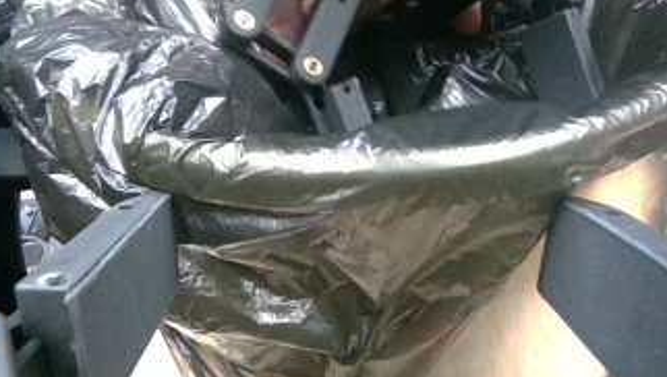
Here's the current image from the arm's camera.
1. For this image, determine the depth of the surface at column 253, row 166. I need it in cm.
Depth: 8.6cm.
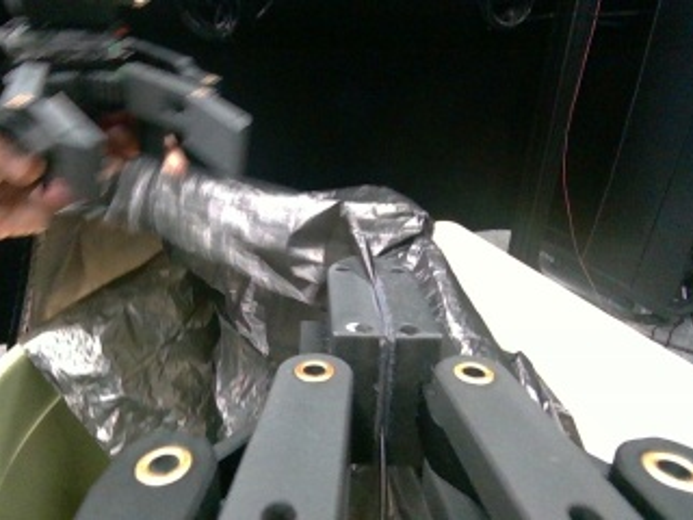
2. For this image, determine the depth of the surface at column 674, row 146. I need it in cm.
Depth: 139.2cm.
